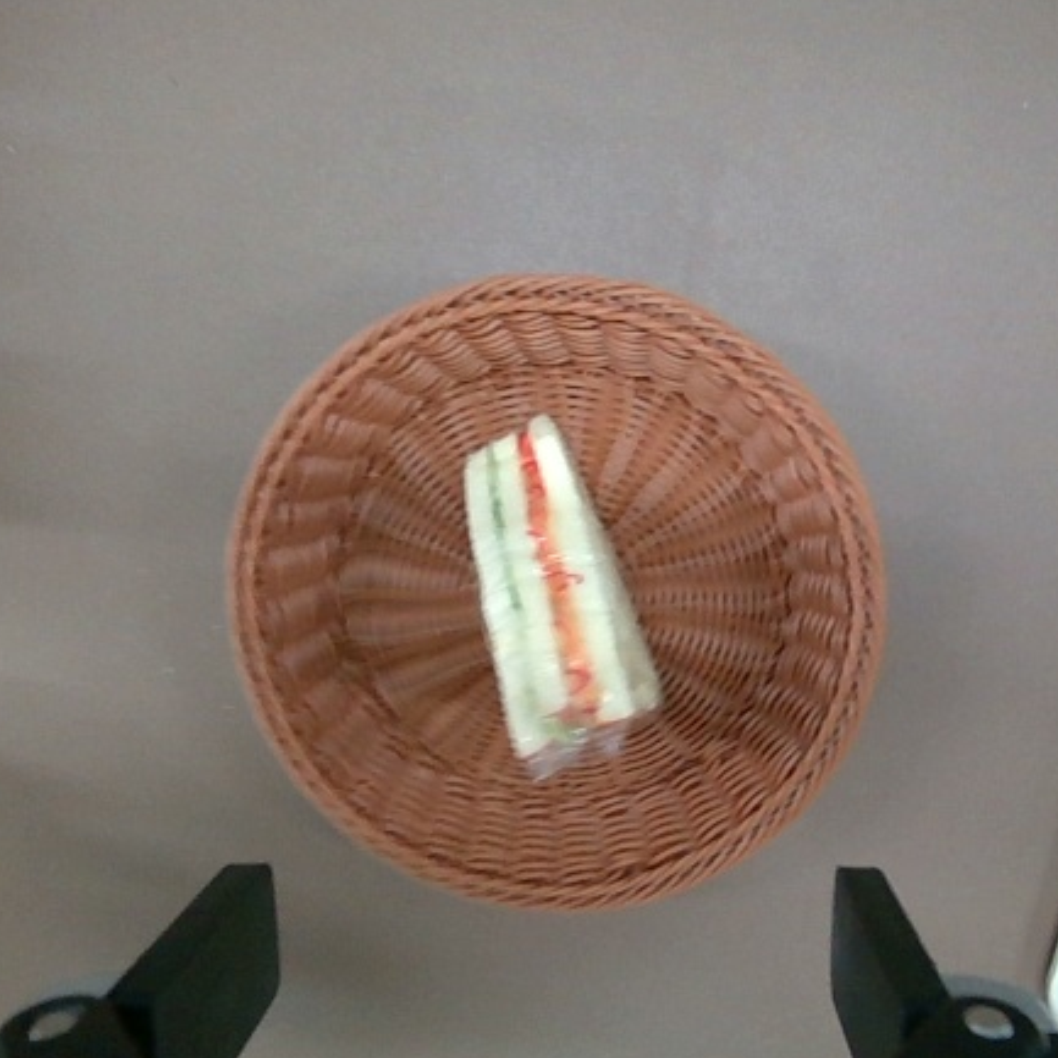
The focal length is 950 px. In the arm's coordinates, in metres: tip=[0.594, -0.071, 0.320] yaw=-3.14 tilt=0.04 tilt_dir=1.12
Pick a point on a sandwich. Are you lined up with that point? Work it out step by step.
Sandwich: at (553, 602)
Where the gripper would land: (606, 601)
Error right in the image ≈ -0.021 m
Error up in the image ≈ 0.000 m
Image right, in the arm's axes = (cos(yaw), sin(yaw)) = (cos(-3.14), sin(-3.14)) = (-1.000, -0.002)
Image up, in the arm's axes = (-sin(yaw), cos(yaw)) = (0.002, -1.000)
Move = error right × image right + error up × image up = -0.021 × (-1.000, -0.002) + 0.000 × (0.002, -1.000) = (0.021, 0.000) m
New position = tip + move = (0.594, -0.071) + (0.021, 0.000) = (0.615, -0.071) m
Distance to move = √(0.021² + 0.000²) = 0.021 m
Lined up (within 0.02 m)? 0.021 ≥ 0.02, so no
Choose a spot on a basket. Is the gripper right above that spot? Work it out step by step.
Basket: at (335, 687)
Where the gripper would land: (606, 601)
Error right in the image ≈ -0.136 m
Error up in the image ≈ -0.059 m
Image right, in the arm's axes = (cos(yaw), sin(yaw)) = (cos(-3.14), sin(-3.14)) = (-1.000, -0.002)
Image up, in the arm's axes = (-sin(yaw), cos(yaw)) = (0.002, -1.000)
Move = error right × image right + error up × image up = -0.136 × (-1.000, -0.002) + (-0.059) × (0.002, -1.000) = (0.136, 0.059) m
New position = tip + move = (0.594, -0.071) + (0.136, 0.059) = (0.730, -0.012) m
Distance to move = √(0.136² + 0.059²) = 0.148 m
Lined up (within 0.02 m)? 0.148 ≥ 0.02, so no
